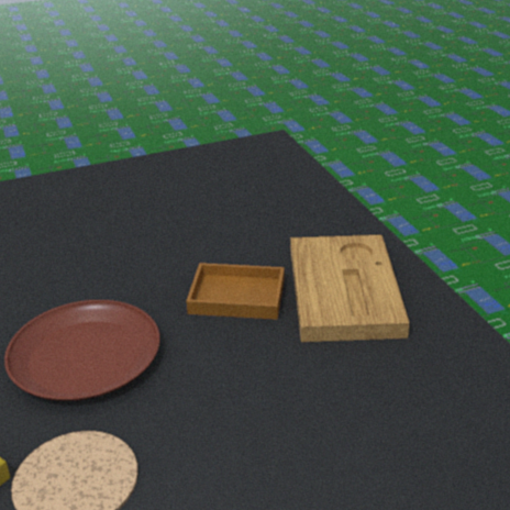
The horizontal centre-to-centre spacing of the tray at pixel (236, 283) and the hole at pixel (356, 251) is 149 millimeters.
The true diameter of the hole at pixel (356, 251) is 38 millimeters.
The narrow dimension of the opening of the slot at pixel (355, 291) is 18 millimeters.
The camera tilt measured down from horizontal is 33 degrees.
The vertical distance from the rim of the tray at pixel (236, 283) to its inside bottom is 14 millimeters.
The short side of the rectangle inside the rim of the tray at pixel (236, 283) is 67 millimeters.
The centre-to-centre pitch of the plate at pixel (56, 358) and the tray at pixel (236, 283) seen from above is 179 millimeters.
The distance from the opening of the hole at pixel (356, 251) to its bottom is 7 millimeters.
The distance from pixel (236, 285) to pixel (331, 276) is 107 millimeters.
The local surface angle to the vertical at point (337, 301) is 90 degrees.
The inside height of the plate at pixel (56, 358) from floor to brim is 13 millimeters.
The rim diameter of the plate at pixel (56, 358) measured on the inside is 145 millimeters.
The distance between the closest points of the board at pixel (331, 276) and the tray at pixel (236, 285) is 11 millimeters.
